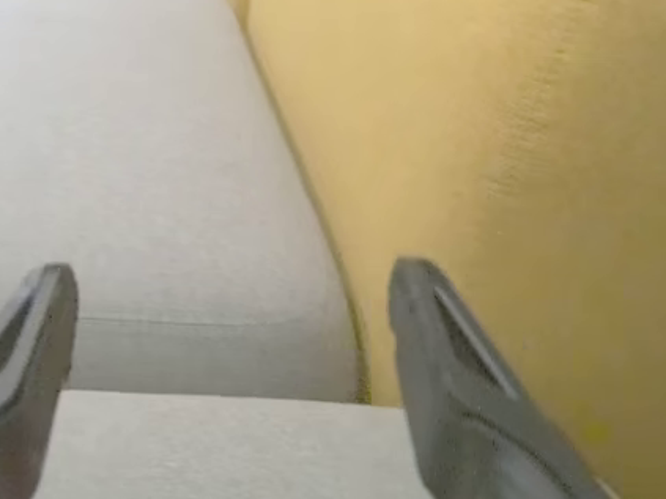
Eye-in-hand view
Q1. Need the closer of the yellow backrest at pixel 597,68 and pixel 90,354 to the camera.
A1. the yellow backrest at pixel 597,68

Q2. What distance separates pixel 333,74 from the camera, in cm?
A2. about 80.2 cm

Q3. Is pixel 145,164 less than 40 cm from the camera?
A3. no

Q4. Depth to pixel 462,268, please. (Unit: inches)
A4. about 20.9 in

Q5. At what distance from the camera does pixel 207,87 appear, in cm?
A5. about 91.7 cm

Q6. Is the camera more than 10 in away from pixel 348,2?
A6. yes

